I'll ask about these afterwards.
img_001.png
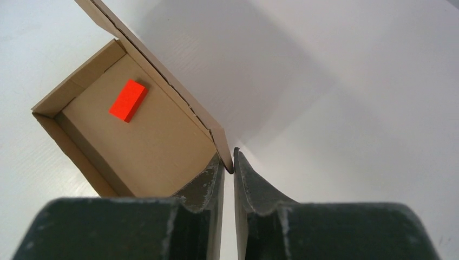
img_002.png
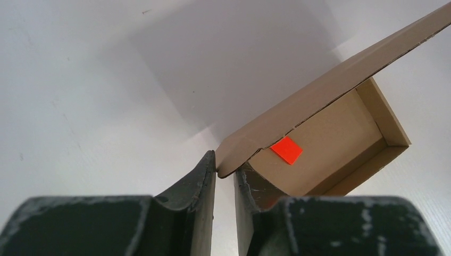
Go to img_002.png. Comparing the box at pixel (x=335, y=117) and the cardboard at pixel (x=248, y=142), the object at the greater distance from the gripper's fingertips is the box.
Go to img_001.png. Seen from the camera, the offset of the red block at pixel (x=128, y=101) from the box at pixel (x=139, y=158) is 1.3 centimetres left, 7.1 centimetres up and 0.2 centimetres back.
